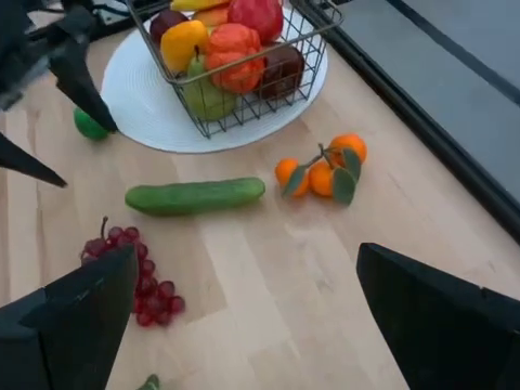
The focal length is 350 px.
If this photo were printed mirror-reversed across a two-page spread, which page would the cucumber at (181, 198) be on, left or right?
Right
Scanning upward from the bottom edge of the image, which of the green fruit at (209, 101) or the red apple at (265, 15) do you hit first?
The green fruit
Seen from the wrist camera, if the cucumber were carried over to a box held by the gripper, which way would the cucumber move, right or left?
Right
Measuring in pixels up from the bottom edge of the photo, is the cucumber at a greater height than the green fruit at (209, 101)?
No
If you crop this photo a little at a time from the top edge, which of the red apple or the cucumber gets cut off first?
The red apple
